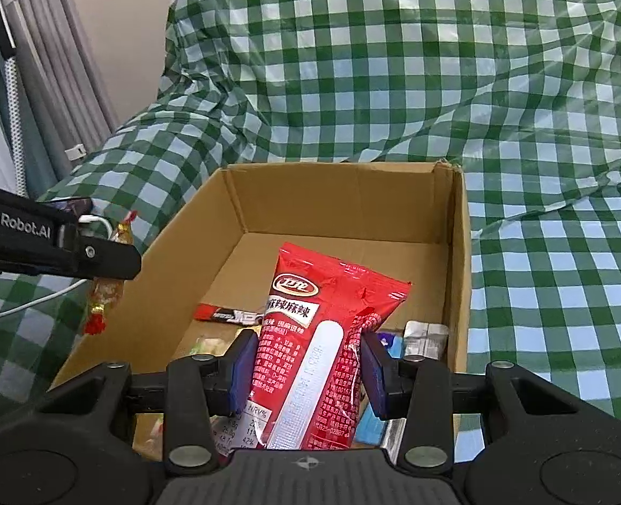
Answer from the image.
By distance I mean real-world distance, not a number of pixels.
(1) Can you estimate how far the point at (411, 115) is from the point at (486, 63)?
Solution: 163 mm
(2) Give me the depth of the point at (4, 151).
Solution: 855 mm
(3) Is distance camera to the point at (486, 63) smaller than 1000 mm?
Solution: yes
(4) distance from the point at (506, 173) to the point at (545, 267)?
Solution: 186 mm
